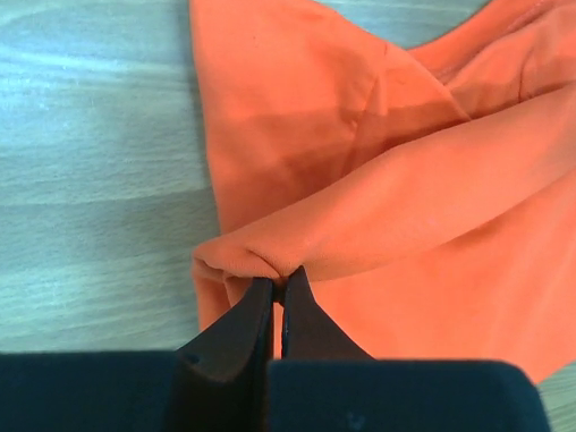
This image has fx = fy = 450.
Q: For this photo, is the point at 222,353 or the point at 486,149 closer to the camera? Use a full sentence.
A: Comparing the point at 222,353 and the point at 486,149, the smaller distance from the camera belongs to the point at 222,353.
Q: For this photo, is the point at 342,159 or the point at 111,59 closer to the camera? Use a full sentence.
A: Comparing the point at 342,159 and the point at 111,59, the smaller distance from the camera belongs to the point at 111,59.
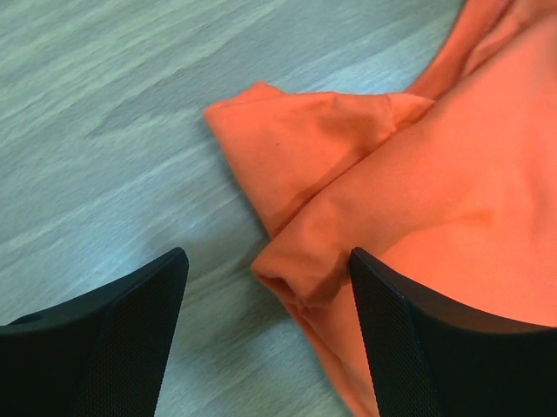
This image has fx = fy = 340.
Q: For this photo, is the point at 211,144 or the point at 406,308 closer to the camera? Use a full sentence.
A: Comparing the point at 211,144 and the point at 406,308, the smaller distance from the camera belongs to the point at 406,308.
